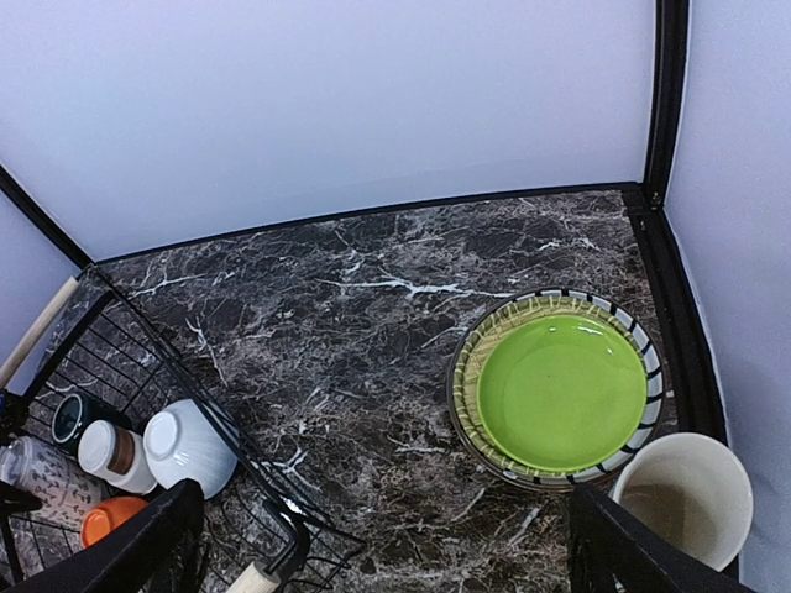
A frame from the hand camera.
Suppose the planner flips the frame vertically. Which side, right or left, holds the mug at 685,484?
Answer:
Right
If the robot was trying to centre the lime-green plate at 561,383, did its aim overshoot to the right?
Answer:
No
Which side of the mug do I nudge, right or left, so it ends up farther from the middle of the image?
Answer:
Left
